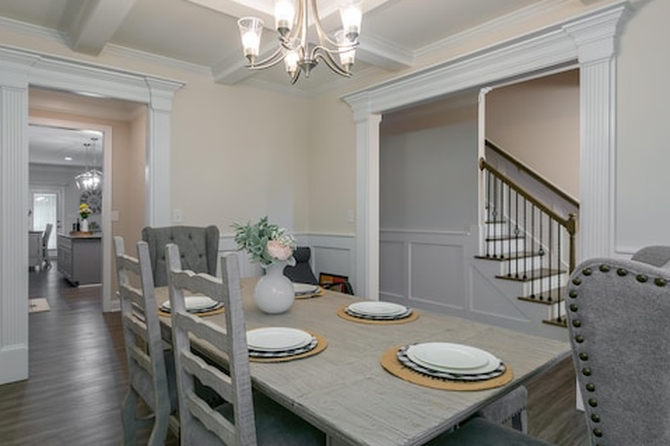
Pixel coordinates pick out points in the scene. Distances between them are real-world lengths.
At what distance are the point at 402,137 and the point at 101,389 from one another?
3.83 meters

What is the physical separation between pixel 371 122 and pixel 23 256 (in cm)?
297

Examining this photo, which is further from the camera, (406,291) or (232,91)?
(406,291)

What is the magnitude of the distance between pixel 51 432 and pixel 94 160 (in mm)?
8339

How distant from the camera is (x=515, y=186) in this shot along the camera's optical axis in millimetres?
4374

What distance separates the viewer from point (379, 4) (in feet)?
7.78

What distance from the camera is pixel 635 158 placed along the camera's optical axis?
232 cm

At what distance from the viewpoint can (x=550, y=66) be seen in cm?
261

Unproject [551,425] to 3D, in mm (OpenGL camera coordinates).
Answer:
(1191, -1121, -2411)

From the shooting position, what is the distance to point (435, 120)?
4.56 meters

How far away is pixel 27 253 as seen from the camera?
2745mm

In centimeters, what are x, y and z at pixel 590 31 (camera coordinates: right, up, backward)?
(142, 108, -239)

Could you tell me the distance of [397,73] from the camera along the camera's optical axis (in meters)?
3.50

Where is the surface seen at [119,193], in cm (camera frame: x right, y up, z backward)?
(-272, 37, -495)

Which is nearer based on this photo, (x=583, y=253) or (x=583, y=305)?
(x=583, y=305)

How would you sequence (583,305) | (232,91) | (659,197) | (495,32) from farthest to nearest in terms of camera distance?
(232,91) > (495,32) > (659,197) > (583,305)

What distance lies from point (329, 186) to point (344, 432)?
3.40 metres

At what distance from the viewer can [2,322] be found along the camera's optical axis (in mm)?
2655

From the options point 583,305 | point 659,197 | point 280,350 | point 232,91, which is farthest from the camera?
point 232,91

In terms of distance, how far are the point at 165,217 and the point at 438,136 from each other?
2.93 m

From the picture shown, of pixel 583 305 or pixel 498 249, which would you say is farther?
pixel 498 249

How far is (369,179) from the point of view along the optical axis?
381cm

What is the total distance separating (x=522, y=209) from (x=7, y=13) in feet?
17.2
